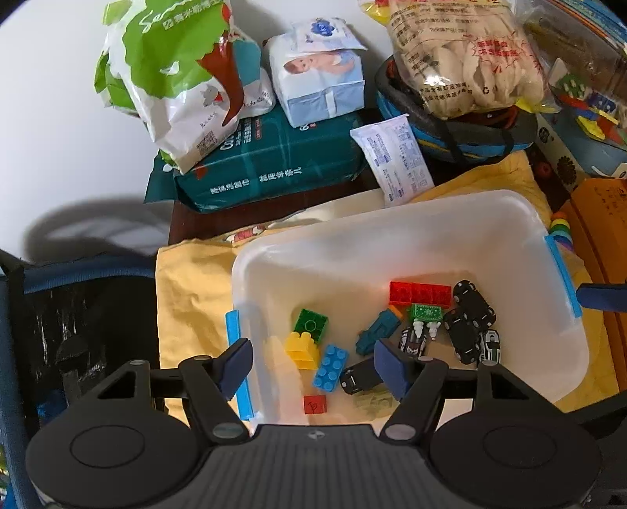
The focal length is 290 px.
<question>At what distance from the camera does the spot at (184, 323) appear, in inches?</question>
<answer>13.3 in</answer>
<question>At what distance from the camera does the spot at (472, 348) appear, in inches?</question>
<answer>11.4 in</answer>
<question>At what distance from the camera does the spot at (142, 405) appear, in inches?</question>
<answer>2.5 in</answer>
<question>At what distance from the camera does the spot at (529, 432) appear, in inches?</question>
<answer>1.9 in</answer>
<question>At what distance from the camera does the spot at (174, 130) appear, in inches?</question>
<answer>11.3 in</answer>
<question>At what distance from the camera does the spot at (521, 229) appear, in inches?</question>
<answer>8.8 in</answer>
